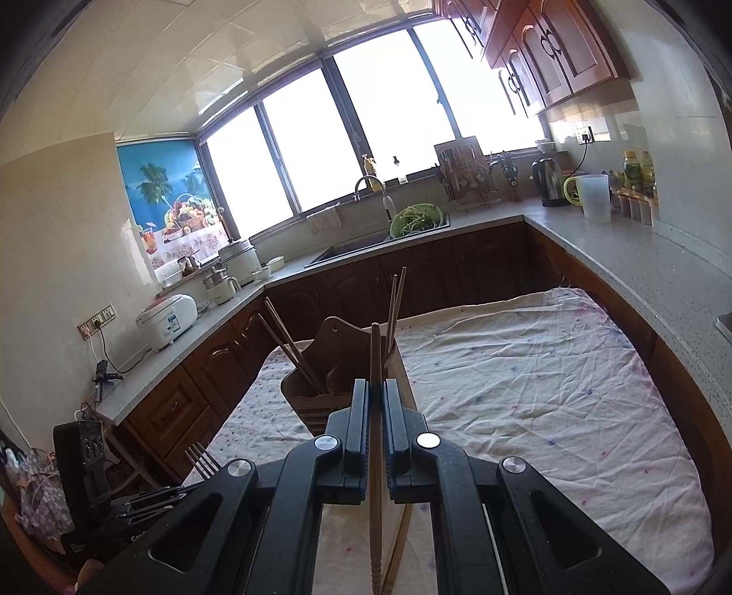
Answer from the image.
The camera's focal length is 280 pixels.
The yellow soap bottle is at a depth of 1.620 m.
